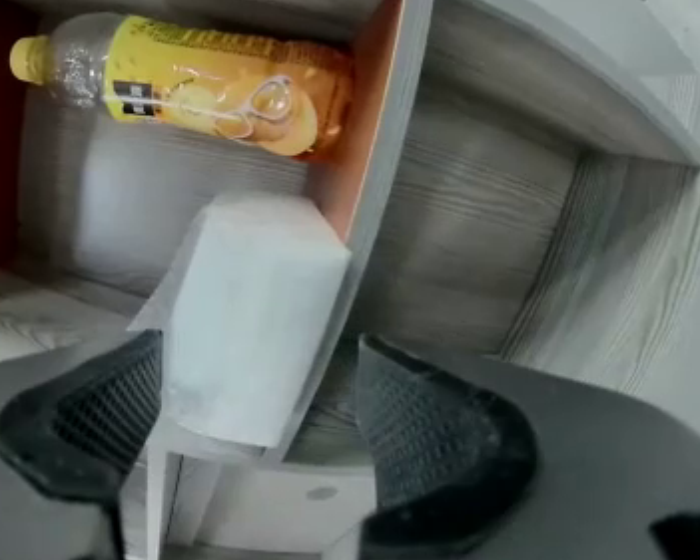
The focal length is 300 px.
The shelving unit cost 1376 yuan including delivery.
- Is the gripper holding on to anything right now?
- It doesn't appear to be gripping anything; its fingers are open, with a white block-shaped package between or just beyond them.
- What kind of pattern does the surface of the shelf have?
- Grey wood grain
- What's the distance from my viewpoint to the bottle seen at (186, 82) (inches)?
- 4.1 inches
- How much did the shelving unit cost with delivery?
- 1376 yuan
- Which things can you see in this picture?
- A drink bottle with a yellow cap, a white block-shaped package, a wood-grain shelf and two black gripper fingers.
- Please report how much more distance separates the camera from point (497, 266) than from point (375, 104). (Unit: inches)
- 8.5 inches
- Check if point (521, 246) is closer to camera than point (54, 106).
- no
